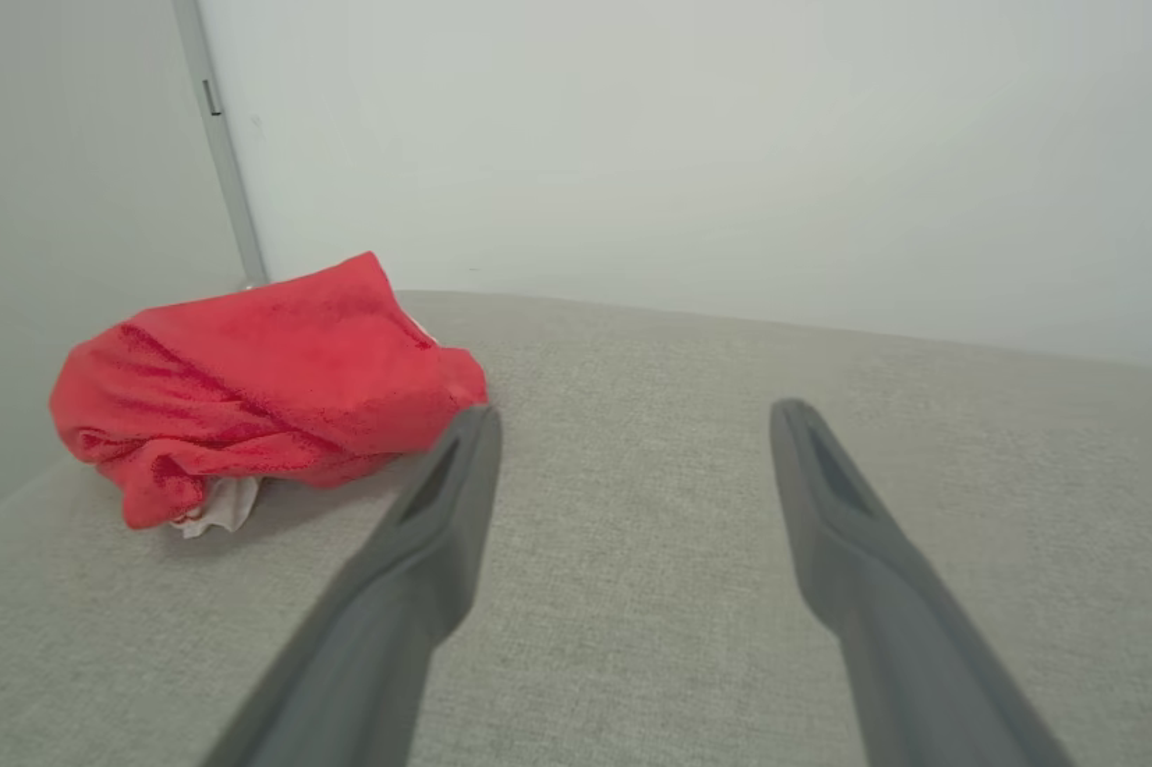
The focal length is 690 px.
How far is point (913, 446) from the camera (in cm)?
34.6
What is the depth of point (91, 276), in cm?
59.8
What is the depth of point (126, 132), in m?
0.608
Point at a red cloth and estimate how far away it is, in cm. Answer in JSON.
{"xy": [283, 379], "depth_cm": 27.1}
